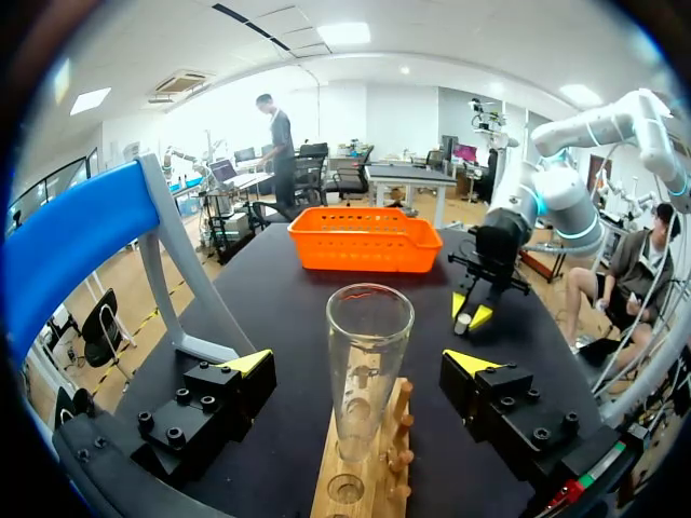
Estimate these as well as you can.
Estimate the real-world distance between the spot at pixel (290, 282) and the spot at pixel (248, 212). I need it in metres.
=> About 2.32m apart.
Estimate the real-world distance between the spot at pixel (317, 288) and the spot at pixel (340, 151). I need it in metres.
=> About 3.96m apart.
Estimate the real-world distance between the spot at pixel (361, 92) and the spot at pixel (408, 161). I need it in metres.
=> About 2.26m apart.
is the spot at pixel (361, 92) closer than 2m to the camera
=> No.
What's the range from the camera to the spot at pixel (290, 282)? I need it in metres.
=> 0.42m or so.
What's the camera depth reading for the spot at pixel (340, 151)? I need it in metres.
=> The depth is 3.72m.
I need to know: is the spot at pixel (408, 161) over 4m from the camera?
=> No.
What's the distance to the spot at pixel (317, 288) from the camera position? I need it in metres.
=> Estimated at 0.41m.
